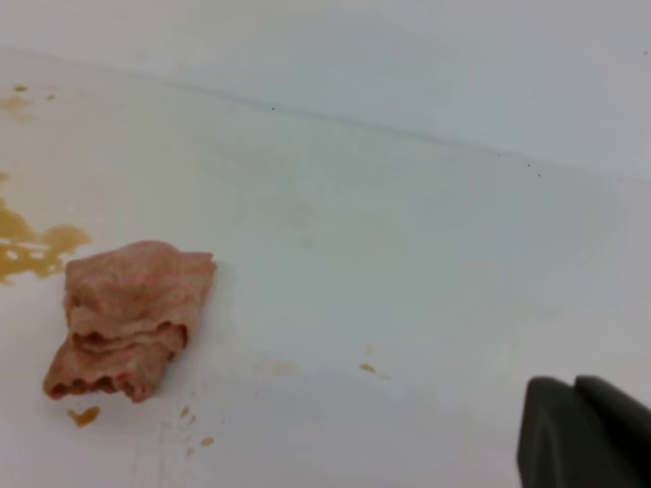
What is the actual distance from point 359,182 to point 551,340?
159mm

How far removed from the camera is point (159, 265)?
0.302 m

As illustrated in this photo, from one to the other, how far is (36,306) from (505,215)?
28.8 cm

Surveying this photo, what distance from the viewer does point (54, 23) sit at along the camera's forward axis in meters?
0.464

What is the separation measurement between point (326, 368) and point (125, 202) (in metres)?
0.160

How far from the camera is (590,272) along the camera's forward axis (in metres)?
0.379

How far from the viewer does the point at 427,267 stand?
0.360m

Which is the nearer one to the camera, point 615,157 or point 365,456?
point 365,456

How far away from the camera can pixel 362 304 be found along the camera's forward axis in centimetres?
32.9

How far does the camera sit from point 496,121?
46.6cm

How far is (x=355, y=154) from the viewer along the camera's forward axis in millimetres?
440

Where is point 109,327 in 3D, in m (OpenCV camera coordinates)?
(-0.090, 0.029, 0.272)

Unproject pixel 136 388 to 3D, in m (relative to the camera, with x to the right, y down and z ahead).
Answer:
(-0.073, 0.052, 0.257)

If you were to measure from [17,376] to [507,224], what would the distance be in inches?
11.67

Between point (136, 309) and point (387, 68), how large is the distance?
10.63 inches

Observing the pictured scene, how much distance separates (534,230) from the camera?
40.4cm

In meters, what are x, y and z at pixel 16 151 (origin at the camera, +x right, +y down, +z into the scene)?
(-0.182, -0.067, 0.381)

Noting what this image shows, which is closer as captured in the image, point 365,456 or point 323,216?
point 365,456

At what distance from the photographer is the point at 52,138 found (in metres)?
0.397

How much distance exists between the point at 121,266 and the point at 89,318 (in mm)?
32
